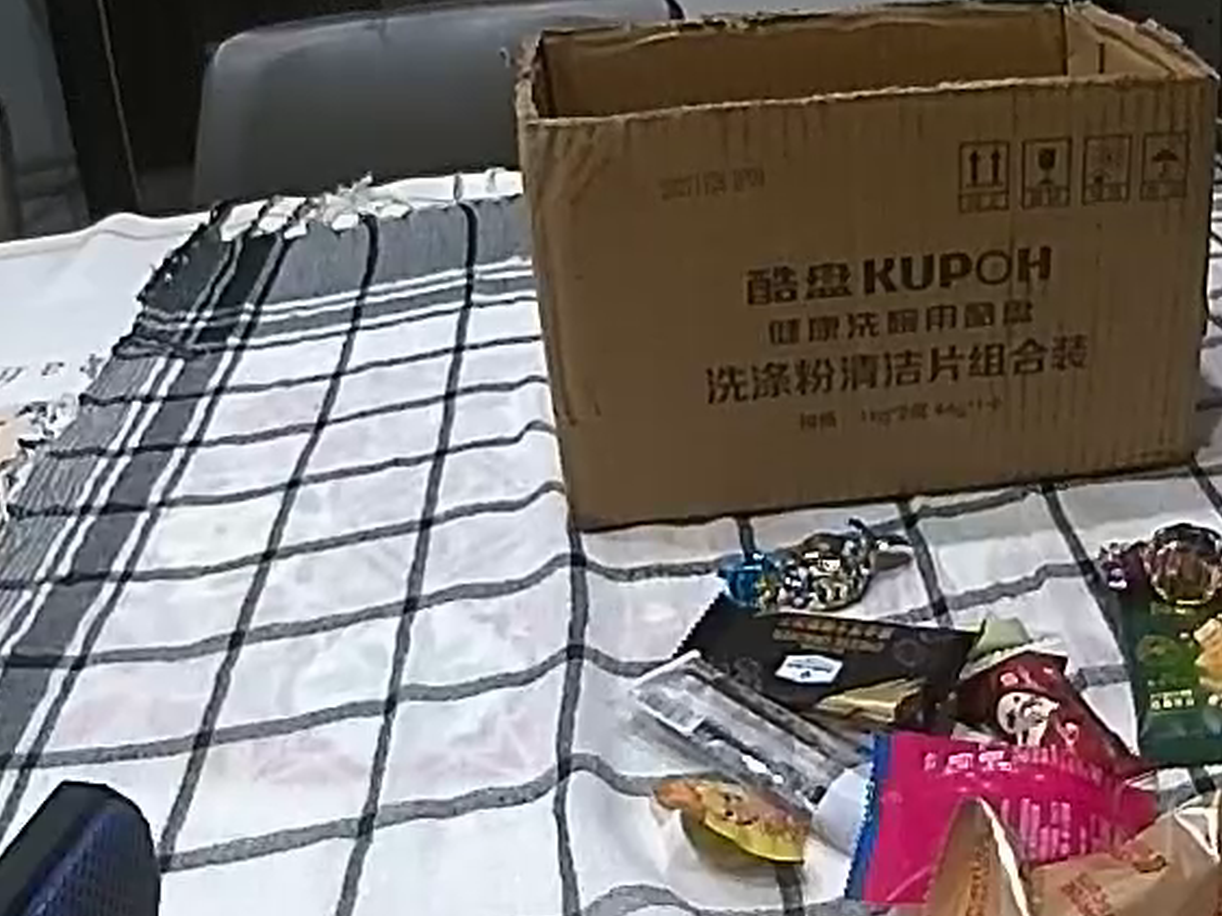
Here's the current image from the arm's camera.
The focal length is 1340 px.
Assuming x increases rightward, does the open cardboard box located at 869,263 have a larger x-coordinate than the image's centre pixel? Return JSON.
=> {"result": "yes"}
A point one quarter of the way from the pink pack located at 995,812 toward the green pack located at 1210,676 lies on which side of the pink pack located at 995,812, right or left? Return JSON.
=> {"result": "right"}
If the robot shifts sideways to the camera's left, does it go away from or toward the black pack located at 830,652? Return JSON.
=> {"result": "away from"}
Is the part of the open cardboard box located at 869,263 lost if only the right half of the frame is kept? Return JSON.
=> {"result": "no"}
If this photo were flipped left-to-right, would the pink pack located at 995,812 be to the left or right of the green pack located at 1210,676? Return JSON.
=> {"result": "right"}
